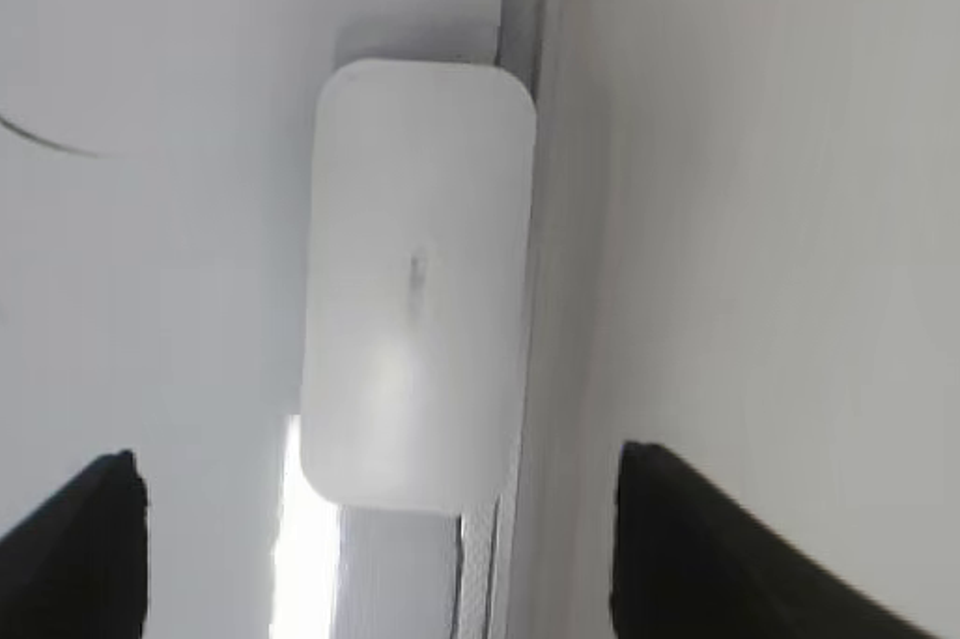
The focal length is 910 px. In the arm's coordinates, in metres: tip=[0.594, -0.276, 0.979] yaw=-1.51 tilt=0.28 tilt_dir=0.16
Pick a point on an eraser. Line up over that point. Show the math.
Eraser: pixel (419, 283)
Going straight down, the gripper lands at: (382, 331)
Offset right in the picture ≈ 0.011 m
Offset up in the picture ≈ 0.014 m
Picture right, in the arm's axes = (cos(yaw), sin(yaw)) = (cos(-1.51), sin(-1.51)) = (0.061, -0.998)
Picture up, in the arm's axes = (-sin(yaw), cos(yaw)) = (0.998, 0.061)
Move = offset right * picture right + offset up * picture up = 0.011 * (0.061, -0.998) + 0.014 * (0.998, 0.061) = (0.015, -0.010) m
Goal = tip + move = (0.594, -0.276) + (0.015, -0.010) = (0.609, -0.286) m
Length of the move = sqrt(0.015^2 + (-0.010)^2) = 0.018 m
Lined up to begin with (within 0.02 m)? 0.018 < 0.02, so yes
